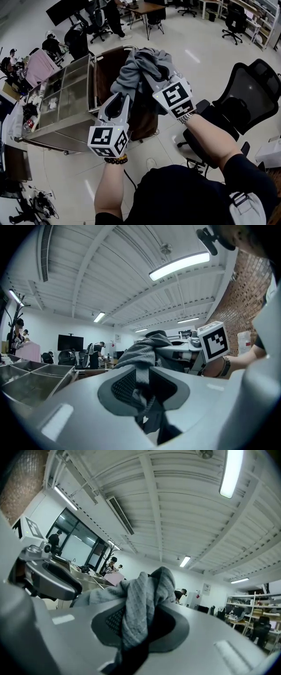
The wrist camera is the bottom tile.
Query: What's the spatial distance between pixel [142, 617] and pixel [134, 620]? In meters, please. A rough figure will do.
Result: 0.01 meters
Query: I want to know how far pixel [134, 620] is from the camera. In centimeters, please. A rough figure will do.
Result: 7 centimeters
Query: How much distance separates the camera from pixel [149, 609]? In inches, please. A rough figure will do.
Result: 3 inches
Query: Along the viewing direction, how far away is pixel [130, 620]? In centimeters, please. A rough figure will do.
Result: 7 centimeters
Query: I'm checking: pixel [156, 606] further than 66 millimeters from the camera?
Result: yes
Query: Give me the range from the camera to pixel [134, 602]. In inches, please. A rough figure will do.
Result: 3 inches
